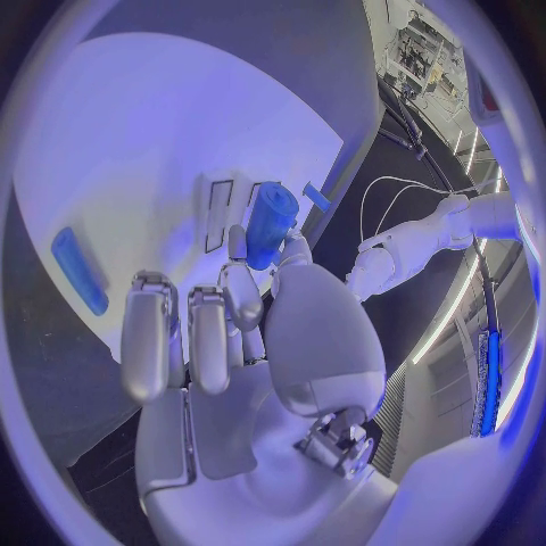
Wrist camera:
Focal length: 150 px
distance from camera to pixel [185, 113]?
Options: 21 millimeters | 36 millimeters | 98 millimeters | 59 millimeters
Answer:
59 millimeters
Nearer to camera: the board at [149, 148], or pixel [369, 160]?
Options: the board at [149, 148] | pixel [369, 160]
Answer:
the board at [149, 148]
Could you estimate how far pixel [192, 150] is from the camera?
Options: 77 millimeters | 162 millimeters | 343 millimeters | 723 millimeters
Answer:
77 millimeters
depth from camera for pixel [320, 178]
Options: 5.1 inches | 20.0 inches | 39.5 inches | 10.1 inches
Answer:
10.1 inches
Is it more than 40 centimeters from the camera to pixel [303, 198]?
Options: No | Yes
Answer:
No
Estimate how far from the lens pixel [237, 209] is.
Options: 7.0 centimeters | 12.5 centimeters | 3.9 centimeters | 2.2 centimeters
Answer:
12.5 centimeters
